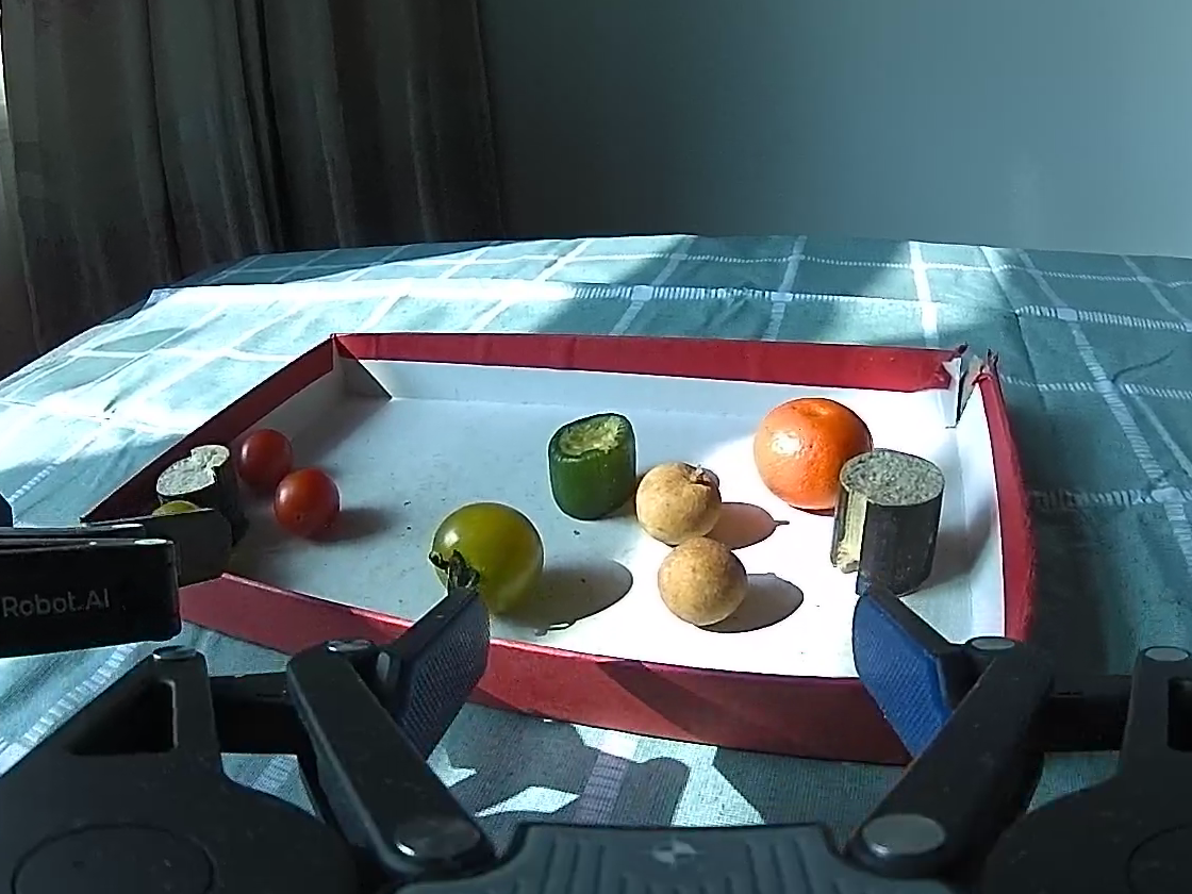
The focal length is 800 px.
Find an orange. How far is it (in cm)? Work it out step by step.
Location: (800, 445)
Endpoints: (778, 496), (836, 401)
Span in the image = √((836 − 778)² + (496 − 401)²) = 111 px
Physical span ≈ 4.0 cm
Distance = focal length × physical span / span in the image = 800 × 4.0 / 111 = 28.8 cm
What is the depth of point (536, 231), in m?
1.400
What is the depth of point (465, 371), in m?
0.382
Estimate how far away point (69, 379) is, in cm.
47.2
